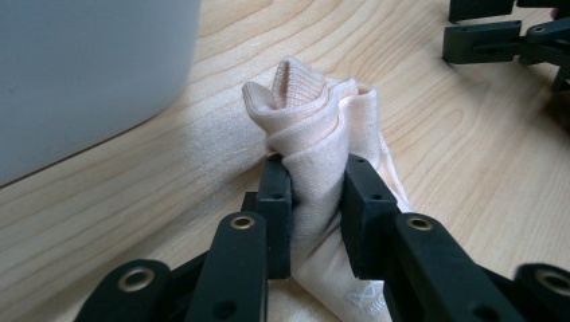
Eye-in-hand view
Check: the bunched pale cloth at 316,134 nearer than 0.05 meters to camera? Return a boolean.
False
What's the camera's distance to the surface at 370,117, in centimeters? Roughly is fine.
About 10 centimeters
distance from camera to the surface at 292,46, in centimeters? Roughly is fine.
About 16 centimeters
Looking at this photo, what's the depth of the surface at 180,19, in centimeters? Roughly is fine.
About 8 centimeters
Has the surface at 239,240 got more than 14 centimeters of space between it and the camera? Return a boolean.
False
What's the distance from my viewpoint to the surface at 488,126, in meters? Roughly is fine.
About 0.19 meters
